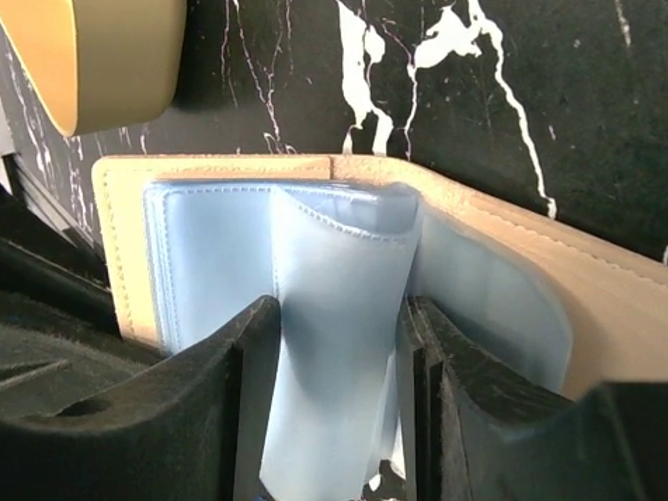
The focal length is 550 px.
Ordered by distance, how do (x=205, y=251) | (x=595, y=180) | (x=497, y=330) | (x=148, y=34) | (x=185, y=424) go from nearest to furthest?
(x=185, y=424)
(x=595, y=180)
(x=497, y=330)
(x=205, y=251)
(x=148, y=34)

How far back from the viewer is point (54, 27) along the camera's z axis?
27.1 cm

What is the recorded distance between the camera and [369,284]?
13.7 centimetres

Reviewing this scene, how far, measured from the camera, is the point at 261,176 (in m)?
0.14

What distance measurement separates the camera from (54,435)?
1.71 inches

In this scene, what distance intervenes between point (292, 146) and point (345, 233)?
0.192 feet

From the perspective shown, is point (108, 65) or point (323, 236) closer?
point (323, 236)

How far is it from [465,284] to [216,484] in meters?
0.07

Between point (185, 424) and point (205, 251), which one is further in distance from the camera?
point (205, 251)

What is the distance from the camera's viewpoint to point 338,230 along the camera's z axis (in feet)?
0.44

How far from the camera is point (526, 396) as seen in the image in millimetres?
76

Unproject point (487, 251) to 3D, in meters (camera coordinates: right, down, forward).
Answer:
(0.034, 0.000, 0.119)

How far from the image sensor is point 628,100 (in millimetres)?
92

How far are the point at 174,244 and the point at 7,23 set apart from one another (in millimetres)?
197

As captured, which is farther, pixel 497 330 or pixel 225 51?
pixel 225 51

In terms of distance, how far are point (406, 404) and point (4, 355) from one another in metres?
0.11

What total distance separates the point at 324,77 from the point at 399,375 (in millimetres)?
85

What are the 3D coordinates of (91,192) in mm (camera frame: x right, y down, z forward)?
(-175, -42, 409)

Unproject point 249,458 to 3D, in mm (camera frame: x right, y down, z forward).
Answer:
(-16, 38, 104)

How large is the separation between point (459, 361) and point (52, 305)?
0.13 m

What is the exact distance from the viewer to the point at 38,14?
27.3cm

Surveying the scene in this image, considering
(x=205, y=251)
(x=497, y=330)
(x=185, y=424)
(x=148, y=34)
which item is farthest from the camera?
(x=148, y=34)

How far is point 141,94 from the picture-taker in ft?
0.70
